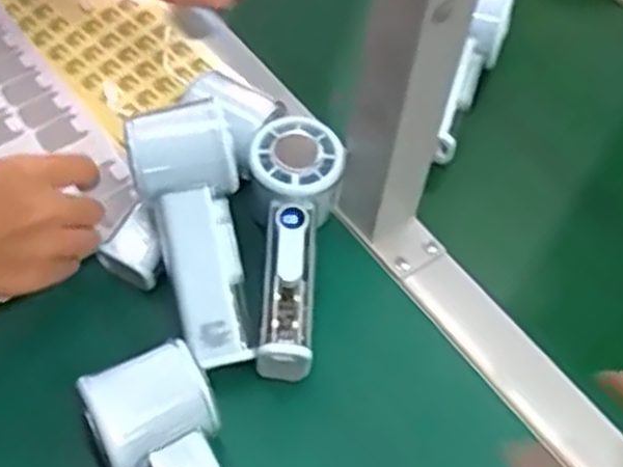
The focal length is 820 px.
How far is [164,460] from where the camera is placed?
40.4 centimetres

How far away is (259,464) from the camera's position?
1.523ft

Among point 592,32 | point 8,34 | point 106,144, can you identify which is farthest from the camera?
point 592,32

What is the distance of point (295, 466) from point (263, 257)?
4.67 inches

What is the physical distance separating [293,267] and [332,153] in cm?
8.1

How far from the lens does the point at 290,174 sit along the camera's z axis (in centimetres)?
49.0

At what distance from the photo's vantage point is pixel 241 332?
0.454 meters

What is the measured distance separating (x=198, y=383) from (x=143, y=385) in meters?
0.029

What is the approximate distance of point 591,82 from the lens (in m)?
0.858

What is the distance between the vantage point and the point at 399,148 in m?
0.467

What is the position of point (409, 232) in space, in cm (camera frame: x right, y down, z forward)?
(6.3, -0.1, 53.8)

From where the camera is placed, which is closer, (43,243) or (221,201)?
(43,243)

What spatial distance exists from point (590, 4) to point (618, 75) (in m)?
0.077

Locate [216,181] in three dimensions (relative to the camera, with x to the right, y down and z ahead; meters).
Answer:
(-0.055, -0.030, 0.468)

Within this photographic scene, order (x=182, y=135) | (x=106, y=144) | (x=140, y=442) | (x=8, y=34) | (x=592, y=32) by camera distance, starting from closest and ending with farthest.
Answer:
(x=140, y=442), (x=182, y=135), (x=106, y=144), (x=8, y=34), (x=592, y=32)

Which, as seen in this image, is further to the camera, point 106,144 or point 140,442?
point 106,144

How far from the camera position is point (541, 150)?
0.887 metres

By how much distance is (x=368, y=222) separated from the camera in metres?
0.521

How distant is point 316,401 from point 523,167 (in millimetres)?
496

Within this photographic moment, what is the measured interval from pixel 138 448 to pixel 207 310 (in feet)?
0.272

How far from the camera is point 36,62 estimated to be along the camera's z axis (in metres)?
0.607

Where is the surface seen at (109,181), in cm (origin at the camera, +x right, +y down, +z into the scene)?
(-13.6, -3.5, 54.5)

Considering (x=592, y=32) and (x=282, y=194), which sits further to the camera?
(x=592, y=32)
